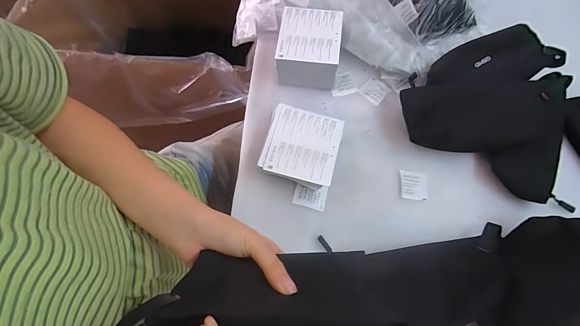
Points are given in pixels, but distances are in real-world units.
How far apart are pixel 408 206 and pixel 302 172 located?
15.4 cm

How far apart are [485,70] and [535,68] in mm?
72

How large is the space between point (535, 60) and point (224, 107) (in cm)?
59.4

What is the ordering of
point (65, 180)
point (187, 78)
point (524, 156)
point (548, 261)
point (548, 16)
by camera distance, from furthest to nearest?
point (548, 16) → point (187, 78) → point (524, 156) → point (548, 261) → point (65, 180)

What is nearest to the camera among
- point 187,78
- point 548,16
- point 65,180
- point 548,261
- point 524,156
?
point 65,180

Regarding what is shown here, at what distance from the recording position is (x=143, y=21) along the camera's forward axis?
1.19 m

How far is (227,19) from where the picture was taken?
1159 millimetres

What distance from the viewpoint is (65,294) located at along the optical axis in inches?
8.92

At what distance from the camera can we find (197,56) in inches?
27.58

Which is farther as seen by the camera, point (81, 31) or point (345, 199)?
point (81, 31)

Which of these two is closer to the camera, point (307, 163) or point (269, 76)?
point (307, 163)

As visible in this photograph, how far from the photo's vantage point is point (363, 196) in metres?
0.42

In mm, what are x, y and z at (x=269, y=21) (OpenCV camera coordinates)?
(-34, -235, 499)

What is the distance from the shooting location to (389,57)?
0.46 m

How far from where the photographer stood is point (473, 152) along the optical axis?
1.389 ft

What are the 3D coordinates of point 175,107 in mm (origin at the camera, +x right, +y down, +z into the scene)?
(-308, -150, 808)

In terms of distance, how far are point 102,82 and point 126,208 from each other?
23.20 inches

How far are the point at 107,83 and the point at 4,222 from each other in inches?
26.15

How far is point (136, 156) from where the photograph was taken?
12.85 inches

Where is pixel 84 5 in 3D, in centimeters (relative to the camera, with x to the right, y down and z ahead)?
(-60.2, -46.3, 88.1)

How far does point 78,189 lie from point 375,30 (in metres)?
0.43

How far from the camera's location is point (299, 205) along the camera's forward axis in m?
0.40

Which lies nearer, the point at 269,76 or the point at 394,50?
the point at 394,50
